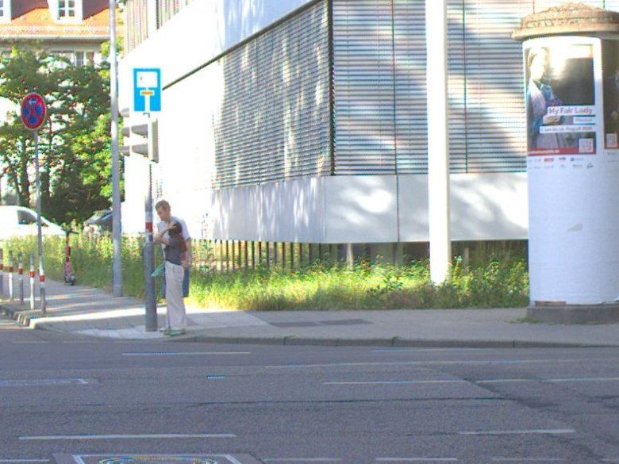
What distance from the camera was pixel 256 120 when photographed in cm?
6174

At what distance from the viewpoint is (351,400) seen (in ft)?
72.4

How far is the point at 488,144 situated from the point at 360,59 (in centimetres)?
269

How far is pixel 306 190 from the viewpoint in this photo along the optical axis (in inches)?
2075

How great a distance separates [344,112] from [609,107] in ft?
41.8

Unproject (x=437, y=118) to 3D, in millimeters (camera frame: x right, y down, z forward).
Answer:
(2226, -1954, 47320)

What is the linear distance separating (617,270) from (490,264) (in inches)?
445

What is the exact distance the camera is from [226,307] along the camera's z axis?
41570 mm

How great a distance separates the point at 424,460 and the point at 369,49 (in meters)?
30.5

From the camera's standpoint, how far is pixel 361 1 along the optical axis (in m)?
47.1

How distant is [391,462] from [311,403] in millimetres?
4844

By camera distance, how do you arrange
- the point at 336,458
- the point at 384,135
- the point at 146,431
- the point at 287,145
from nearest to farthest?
the point at 336,458 → the point at 146,431 → the point at 384,135 → the point at 287,145

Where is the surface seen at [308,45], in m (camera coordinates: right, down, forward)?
(-0.02, -3.60, 52.80)

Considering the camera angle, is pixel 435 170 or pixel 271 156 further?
pixel 271 156

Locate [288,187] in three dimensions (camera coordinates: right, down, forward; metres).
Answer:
(-0.44, -0.89, 55.43)

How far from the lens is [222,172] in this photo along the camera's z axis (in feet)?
228

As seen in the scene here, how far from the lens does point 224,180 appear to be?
227 feet

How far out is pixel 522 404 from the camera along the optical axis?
21.4m

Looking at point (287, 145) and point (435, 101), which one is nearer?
point (435, 101)

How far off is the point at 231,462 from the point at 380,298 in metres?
24.0

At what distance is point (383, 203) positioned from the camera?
1853 inches

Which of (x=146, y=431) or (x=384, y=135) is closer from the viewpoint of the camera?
(x=146, y=431)

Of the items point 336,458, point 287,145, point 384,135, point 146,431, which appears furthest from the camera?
point 287,145
